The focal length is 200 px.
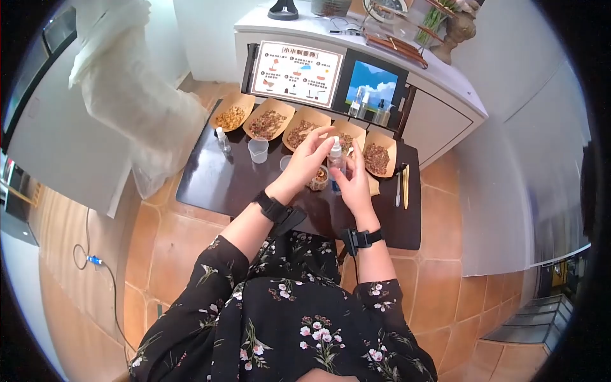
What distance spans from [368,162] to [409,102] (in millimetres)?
337

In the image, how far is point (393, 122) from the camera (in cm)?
66.3

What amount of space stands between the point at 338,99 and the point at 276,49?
30.1 cm

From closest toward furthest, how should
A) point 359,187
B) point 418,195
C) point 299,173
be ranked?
point 299,173
point 359,187
point 418,195

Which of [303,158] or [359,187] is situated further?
[359,187]

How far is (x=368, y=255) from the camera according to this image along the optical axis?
1.191 feet

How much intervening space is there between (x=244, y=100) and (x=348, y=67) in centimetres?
39.0

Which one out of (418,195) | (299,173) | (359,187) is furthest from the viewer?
(418,195)

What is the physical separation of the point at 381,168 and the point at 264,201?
0.439 meters

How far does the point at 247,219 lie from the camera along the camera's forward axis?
0.332m

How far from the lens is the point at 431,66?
78.8cm

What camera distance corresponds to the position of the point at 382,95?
24.46 inches

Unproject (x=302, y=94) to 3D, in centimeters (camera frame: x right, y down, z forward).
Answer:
(1.8, -35.1, 65.2)

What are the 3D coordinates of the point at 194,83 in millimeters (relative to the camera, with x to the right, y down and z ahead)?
(-1028, -1075, 1546)

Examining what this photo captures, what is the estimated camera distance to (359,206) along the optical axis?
36.6 cm

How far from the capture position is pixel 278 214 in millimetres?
351

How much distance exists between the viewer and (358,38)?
0.590 metres

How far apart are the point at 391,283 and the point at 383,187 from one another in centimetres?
35.9

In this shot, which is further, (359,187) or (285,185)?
(359,187)

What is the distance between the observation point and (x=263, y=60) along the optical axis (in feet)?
1.945

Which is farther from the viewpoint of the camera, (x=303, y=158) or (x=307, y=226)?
(x=307, y=226)

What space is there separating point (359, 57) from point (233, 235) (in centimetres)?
68.7

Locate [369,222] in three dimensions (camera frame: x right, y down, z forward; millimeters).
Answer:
(141, 63, 363)
